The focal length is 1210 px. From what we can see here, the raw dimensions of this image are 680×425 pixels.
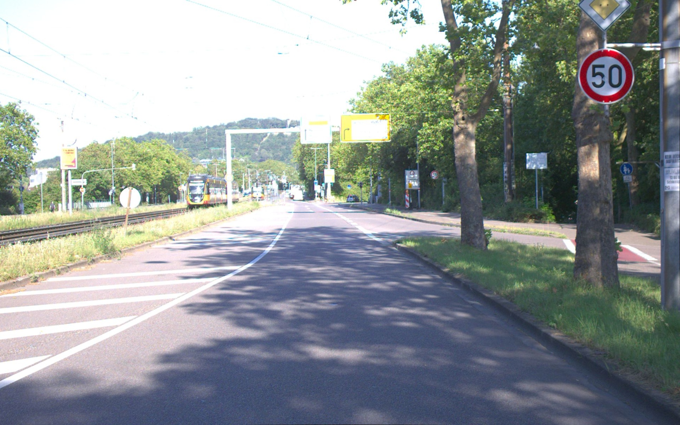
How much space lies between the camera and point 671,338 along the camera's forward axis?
447 inches

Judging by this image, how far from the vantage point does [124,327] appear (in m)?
13.9

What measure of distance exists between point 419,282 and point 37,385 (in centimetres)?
1204

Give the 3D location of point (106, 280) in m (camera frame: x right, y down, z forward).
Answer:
(-4.10, 1.27, 21.49)

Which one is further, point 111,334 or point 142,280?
point 142,280

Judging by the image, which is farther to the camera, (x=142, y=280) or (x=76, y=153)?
(x=76, y=153)

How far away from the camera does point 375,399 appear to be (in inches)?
362

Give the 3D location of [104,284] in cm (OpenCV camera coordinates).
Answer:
(-395, 128, 2055)

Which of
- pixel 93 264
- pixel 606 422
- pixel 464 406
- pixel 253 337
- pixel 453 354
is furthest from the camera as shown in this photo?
pixel 93 264

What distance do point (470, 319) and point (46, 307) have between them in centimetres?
573

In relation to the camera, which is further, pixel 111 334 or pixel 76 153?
pixel 76 153

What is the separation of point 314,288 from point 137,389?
10.5m

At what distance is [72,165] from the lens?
73.4m

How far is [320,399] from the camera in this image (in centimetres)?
899

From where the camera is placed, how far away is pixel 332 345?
1231 cm

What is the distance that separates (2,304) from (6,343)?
4.54m

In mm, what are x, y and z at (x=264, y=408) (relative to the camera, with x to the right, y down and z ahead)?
(-519, 1416, 8616)

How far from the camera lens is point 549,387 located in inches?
383

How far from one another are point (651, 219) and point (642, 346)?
4416cm

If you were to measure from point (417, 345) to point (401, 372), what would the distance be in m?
1.78

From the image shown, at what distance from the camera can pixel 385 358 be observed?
1130cm

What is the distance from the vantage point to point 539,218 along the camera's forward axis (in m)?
58.9

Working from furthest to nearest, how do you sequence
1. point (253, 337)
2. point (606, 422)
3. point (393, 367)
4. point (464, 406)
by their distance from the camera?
point (253, 337)
point (393, 367)
point (464, 406)
point (606, 422)
